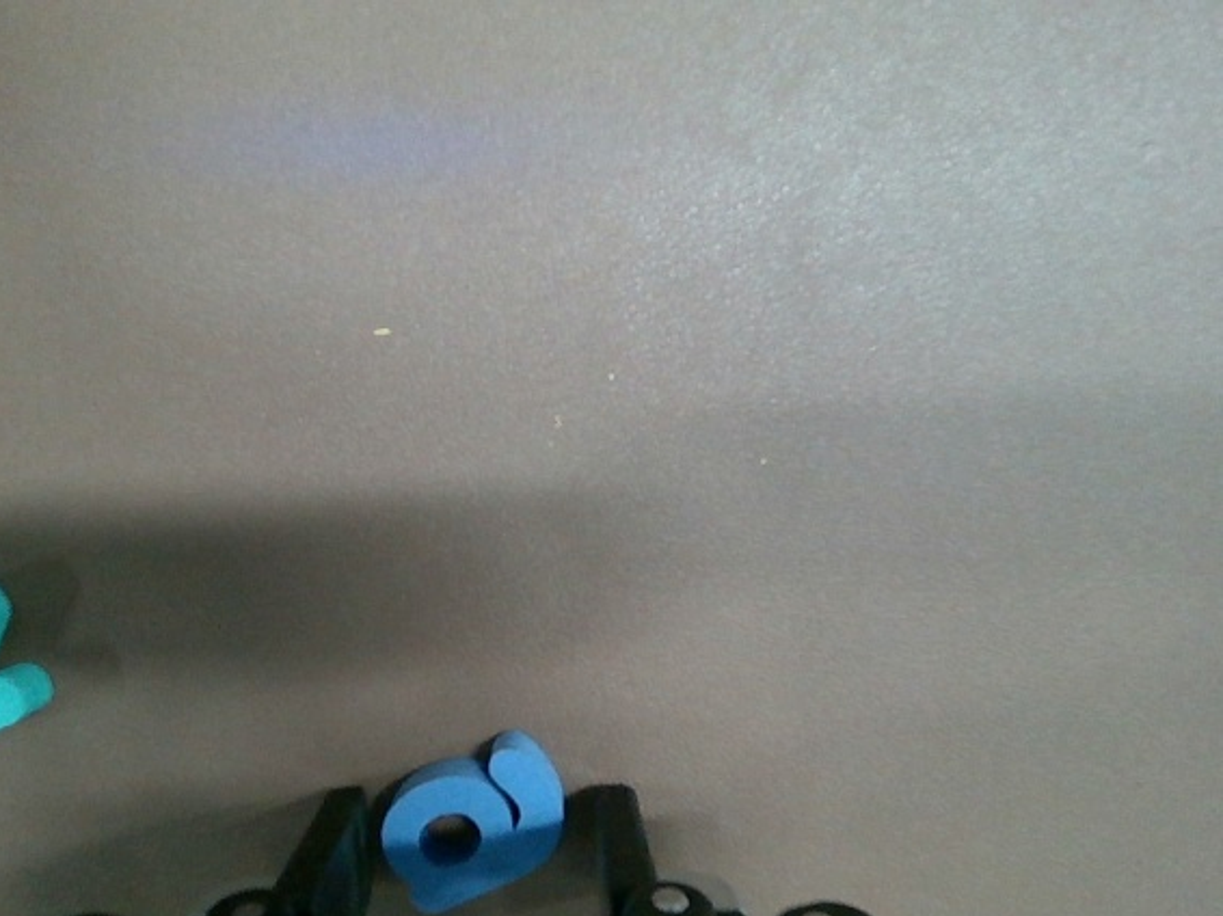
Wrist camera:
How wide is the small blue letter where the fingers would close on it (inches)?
1.0 inches.

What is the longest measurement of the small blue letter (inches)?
1.4 inches.

